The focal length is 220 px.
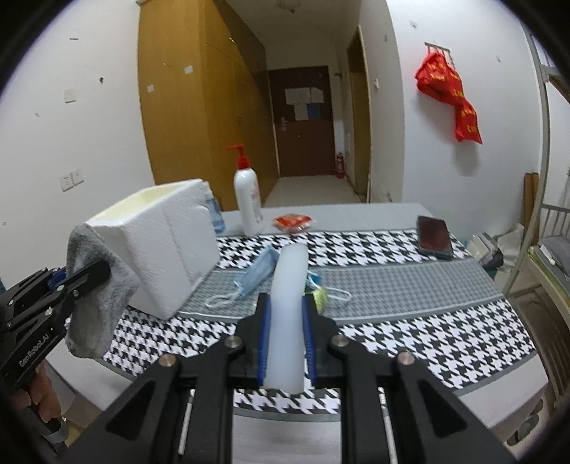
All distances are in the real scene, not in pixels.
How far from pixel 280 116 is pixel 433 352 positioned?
155.25 inches

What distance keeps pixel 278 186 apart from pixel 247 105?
1.587 m

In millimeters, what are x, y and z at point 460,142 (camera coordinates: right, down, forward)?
(1156, -665, 975)

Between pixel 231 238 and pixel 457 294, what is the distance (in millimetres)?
463

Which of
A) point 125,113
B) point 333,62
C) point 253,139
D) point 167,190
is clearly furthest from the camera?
point 333,62

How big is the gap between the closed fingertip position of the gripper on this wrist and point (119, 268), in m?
0.131

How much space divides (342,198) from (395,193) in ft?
4.569

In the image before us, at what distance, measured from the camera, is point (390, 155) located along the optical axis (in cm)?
137.3

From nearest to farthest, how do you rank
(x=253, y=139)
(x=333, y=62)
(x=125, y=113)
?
(x=125, y=113) < (x=253, y=139) < (x=333, y=62)

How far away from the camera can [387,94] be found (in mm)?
1178

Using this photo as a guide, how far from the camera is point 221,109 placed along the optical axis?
1.438 metres

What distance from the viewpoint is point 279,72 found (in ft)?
9.597

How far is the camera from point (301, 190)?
3.214 meters

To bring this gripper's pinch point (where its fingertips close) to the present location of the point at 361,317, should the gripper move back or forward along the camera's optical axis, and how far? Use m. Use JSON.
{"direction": "forward", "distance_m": 0.132}

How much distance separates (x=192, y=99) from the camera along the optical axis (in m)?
1.164

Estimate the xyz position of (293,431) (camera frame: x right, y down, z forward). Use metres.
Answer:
(0.007, 0.175, 0.147)

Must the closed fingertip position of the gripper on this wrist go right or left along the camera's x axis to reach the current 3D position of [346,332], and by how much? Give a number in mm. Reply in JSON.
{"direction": "right", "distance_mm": 74}

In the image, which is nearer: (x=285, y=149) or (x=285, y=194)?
(x=285, y=194)

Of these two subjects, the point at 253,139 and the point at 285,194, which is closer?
the point at 253,139

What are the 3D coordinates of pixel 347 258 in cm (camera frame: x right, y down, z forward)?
(10.9, 2.7, 37.5)

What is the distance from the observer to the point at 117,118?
38.81 inches

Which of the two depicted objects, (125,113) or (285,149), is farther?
(285,149)

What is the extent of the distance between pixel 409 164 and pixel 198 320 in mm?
1380

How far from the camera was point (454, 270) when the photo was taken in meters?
0.300

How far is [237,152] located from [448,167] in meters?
1.739

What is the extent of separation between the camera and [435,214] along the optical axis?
127.1 cm

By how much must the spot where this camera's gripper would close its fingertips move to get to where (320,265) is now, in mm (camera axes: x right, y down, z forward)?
(58, 1, 239)
